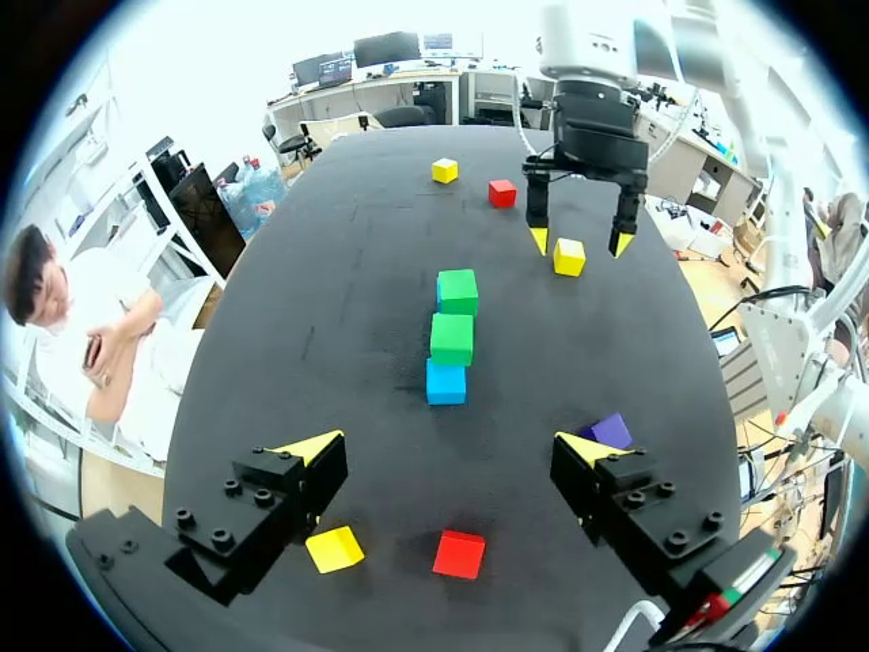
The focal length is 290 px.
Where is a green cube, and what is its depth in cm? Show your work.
Location: (451, 329)
Edge pixels: (452, 315), (452, 364)
Span in the image = 364 - 315 = 49 px
True span ~ 3.6 cm
Distance from the camera = focal length * true span / span in the image = 290 * 3.6 / 49 = 21.3 cm
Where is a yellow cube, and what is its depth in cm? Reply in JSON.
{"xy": [568, 257], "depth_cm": 28.9}
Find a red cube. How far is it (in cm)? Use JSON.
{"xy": [459, 550], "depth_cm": 15.2}
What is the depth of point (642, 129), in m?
1.236
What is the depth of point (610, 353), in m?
0.258
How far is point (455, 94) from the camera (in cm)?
169.1
